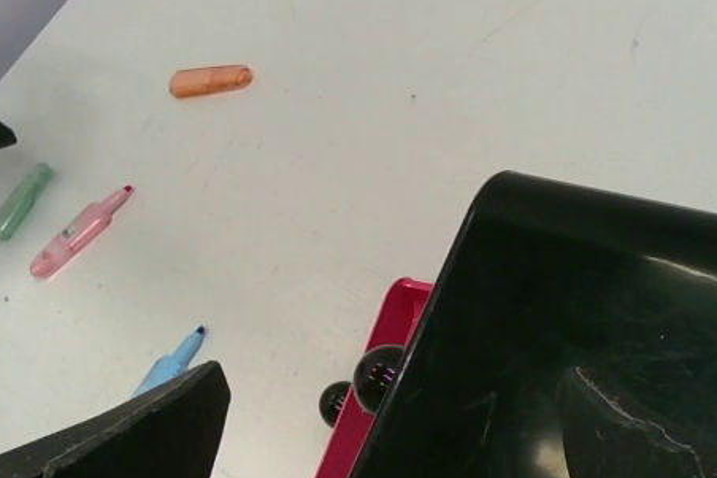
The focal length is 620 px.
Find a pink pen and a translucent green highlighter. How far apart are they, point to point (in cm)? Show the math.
Pink pen: at (94, 218), depth ≈ 55.2 cm
Translucent green highlighter: at (10, 215), depth ≈ 59.0 cm
Difference in the image plane ≈ 10.2 cm
Depth difference = 59.0 − 55.2 = 3.8 cm
Distance = √(difference in the image plane² + depth difference²) = √(10.2² + 3.8²) = 10.9 cm
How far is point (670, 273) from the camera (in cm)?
20.0
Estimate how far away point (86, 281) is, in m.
0.537
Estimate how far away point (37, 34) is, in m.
0.750
